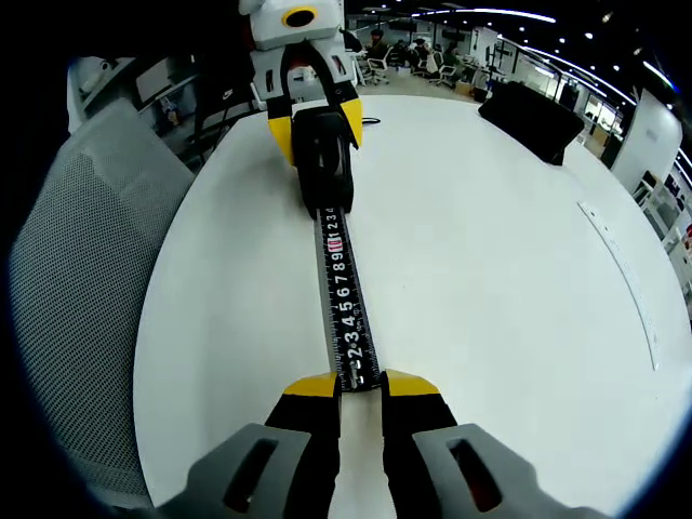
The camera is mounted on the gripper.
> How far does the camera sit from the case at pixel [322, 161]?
Somewhere near 16.5 cm.
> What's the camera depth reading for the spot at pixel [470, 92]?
Roughly 293.1 cm.
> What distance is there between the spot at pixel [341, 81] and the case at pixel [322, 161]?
It comes to 8.8 cm.
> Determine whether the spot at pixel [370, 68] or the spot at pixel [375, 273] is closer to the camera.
The spot at pixel [375, 273], it seems.
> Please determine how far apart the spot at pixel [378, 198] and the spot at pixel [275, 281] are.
Just about 12.3 cm.
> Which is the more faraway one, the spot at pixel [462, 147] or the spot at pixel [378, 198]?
The more distant is the spot at pixel [462, 147].
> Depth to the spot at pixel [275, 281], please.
It's 16.7 cm away.
